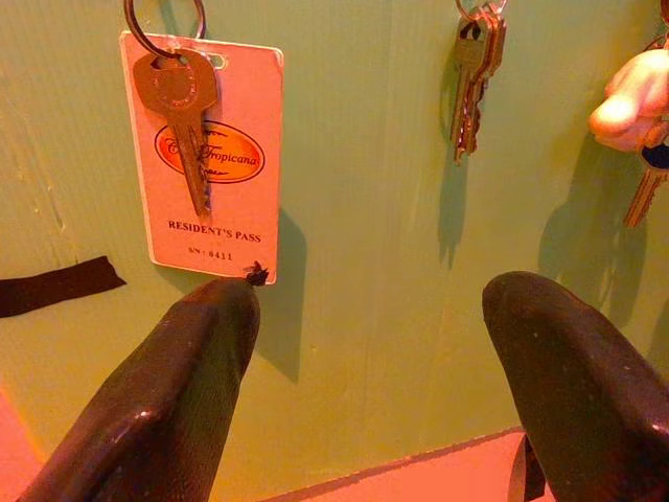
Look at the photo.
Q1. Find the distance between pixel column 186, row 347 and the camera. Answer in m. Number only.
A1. 0.067

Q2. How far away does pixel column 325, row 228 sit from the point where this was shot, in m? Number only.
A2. 0.184

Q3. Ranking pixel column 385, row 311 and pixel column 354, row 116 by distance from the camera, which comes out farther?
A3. pixel column 385, row 311

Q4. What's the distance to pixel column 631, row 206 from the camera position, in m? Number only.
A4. 0.225

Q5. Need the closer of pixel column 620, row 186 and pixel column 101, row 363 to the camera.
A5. pixel column 101, row 363

